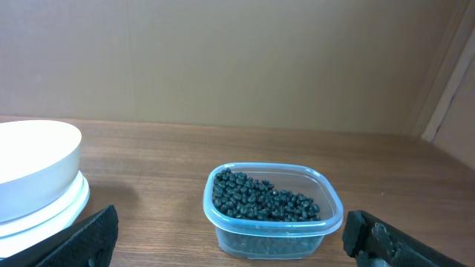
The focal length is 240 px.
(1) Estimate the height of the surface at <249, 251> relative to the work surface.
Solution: 25 millimeters
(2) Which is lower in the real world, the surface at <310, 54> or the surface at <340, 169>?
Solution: the surface at <340, 169>
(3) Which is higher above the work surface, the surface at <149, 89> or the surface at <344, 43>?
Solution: the surface at <344, 43>
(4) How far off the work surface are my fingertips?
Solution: 189 millimeters
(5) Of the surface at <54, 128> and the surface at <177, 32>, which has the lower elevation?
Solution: the surface at <54, 128>
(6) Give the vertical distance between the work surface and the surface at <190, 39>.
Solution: 209 millimeters
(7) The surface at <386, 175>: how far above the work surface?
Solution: 0 millimeters
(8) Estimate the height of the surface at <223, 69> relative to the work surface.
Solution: 147 millimeters
